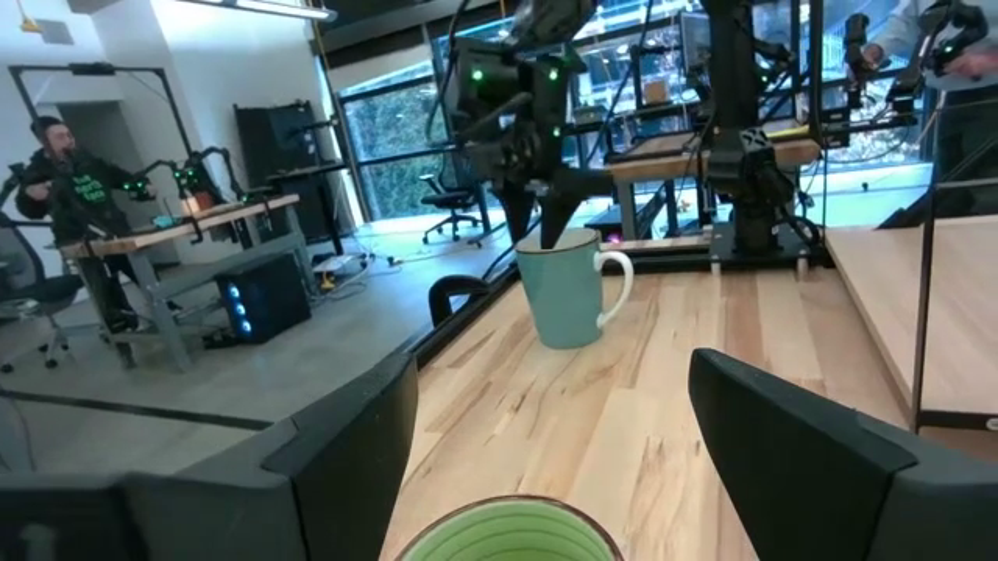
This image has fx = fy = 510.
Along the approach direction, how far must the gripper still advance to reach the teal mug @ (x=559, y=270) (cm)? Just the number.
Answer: 40.2
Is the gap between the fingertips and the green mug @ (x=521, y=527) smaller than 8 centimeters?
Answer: No.
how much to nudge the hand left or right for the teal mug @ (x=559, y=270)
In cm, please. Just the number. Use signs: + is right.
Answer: 4.5
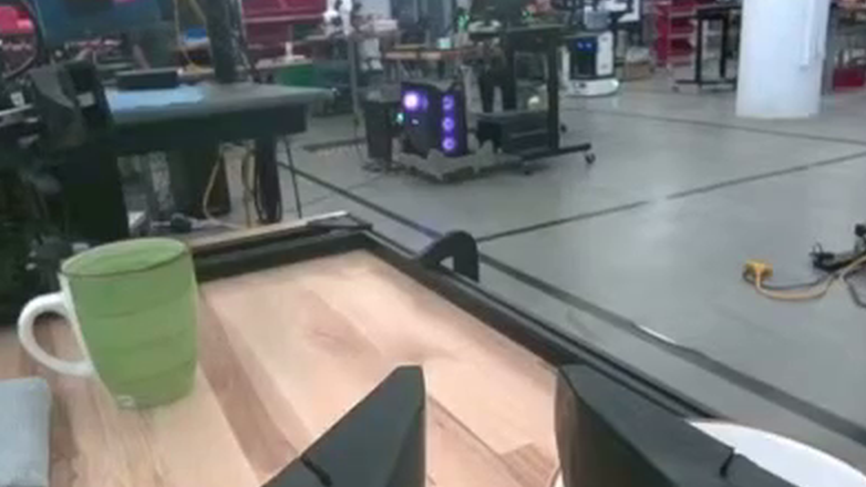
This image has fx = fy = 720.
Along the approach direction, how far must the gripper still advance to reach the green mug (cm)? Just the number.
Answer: 33.5
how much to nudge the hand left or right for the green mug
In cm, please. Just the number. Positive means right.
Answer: -20.4
